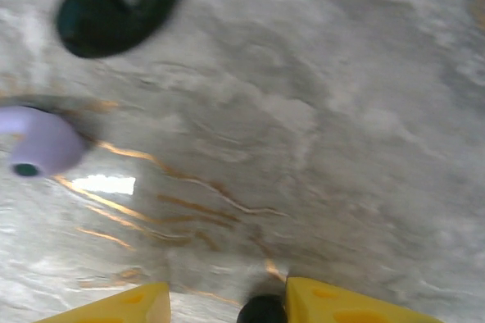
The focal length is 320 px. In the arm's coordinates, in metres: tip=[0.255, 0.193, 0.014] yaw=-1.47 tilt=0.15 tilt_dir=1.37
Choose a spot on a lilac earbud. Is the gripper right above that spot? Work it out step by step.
Lilac earbud: pixel (51, 147)
Where the gripper would land: (228, 287)
Error right in the picture ≈ -0.037 m
Error up in the picture ≈ 0.047 m
Picture right, in the arm's axes = (cos(yaw), sin(yaw)) = (cos(-1.47), sin(-1.47)) = (0.101, -0.995)
Picture up, in the arm's axes = (-sin(yaw), cos(yaw)) = (0.995, 0.101)
Move = error right × picture right + error up × picture up = -0.037 × (0.101, -0.995) + 0.047 × (0.995, 0.101) = (0.043, 0.042) m
New position = tip + move = (0.255, 0.193) + (0.043, 0.042) = (0.298, 0.235) m
Distance to move = √(0.043² + 0.042²) = 0.060 m
Lined up (within 0.02 m)? 0.060 ≥ 0.02, so no
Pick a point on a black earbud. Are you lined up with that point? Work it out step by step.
Black earbud: pixel (97, 25)
Where the gripper would land: (228, 287)
Error right in the picture ≈ -0.021 m
Error up in the picture ≈ 0.071 m
Picture right, in the arm's axes = (cos(yaw), sin(yaw)) = (cos(-1.47), sin(-1.47)) = (0.101, -0.995)
Picture up, in the arm's axes = (-sin(yaw), cos(yaw)) = (0.995, 0.101)
Move = error right × picture right + error up × picture up = -0.021 × (0.101, -0.995) + 0.071 × (0.995, 0.101) = (0.069, 0.028) m
New position = tip + move = (0.255, 0.193) + (0.069, 0.028) = (0.324, 0.221) m
Distance to move = √(0.069² + 0.028²) = 0.074 m
Lined up (within 0.02 m)? 0.074 ≥ 0.02, so no
